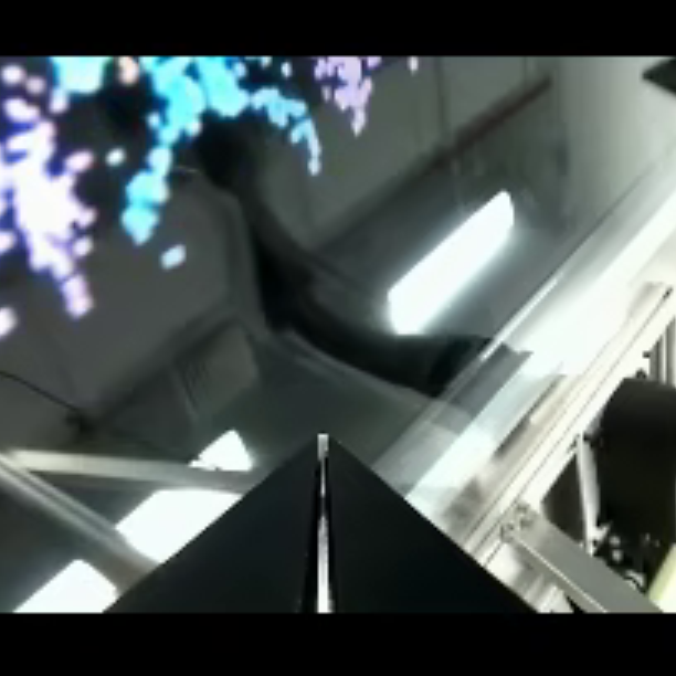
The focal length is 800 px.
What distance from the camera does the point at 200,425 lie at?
38.7 centimetres

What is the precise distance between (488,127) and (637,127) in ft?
0.858

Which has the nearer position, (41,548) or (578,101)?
(41,548)

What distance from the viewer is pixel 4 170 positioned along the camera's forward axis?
28.0 cm

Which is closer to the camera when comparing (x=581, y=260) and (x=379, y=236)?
(x=379, y=236)

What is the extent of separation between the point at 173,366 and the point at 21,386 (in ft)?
0.248

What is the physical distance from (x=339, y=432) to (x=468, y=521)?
179 mm

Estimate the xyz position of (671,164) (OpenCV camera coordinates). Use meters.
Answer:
(0.324, -0.170, 0.785)

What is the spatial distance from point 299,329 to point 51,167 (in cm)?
16.8

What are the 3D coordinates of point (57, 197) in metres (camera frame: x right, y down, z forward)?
(-0.105, -0.053, 0.298)

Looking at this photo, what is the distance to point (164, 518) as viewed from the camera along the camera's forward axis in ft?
1.264

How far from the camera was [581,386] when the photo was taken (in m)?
0.703

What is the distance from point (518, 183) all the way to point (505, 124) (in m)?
0.054

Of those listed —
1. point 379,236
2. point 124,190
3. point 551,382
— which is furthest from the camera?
point 551,382

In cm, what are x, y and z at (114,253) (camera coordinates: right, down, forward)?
(-9.1, -3.4, 32.1)

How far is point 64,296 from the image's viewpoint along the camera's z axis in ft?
1.016

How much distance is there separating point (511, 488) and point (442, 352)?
0.152 meters

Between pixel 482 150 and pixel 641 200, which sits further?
pixel 641 200

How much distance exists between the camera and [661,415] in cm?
67.5

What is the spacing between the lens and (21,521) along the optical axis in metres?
0.324

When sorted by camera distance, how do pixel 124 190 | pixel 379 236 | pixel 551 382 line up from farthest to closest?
1. pixel 551 382
2. pixel 379 236
3. pixel 124 190

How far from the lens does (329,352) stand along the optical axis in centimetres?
45.0

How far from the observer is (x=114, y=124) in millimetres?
309
